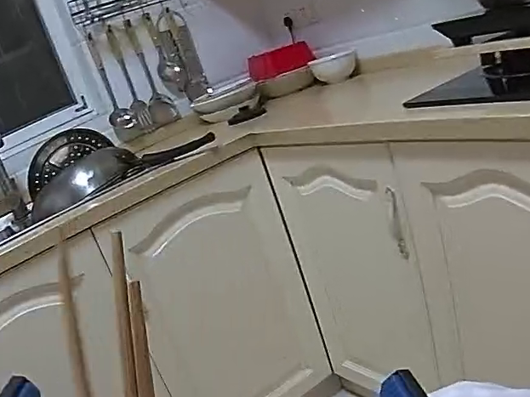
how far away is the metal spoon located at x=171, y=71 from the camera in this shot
1660 mm
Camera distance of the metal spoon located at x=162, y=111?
1667 mm
